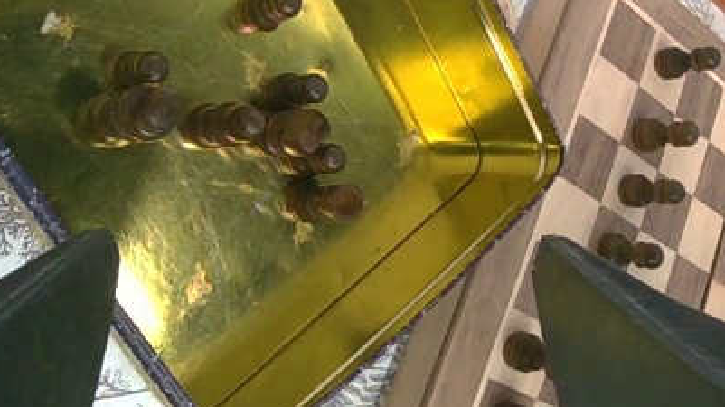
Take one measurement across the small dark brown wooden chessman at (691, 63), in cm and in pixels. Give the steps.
Physical size ≈ 2.8 cm
Edge pixels: (655, 63), (718, 63)
Apparent size = 718 - 655 = 63 px
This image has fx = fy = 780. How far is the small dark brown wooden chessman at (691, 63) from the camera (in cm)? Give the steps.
Depth = focal length × physical size / apparent size = 780 × 2.8 / 63 = 34.7 cm
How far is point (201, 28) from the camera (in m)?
0.277
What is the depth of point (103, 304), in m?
0.141
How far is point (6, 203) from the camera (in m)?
0.247
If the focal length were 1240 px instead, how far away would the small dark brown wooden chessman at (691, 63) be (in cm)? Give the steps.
Depth = focal length × physical size / apparent size = 1240 × 2.8 / 63 = 55.1 cm
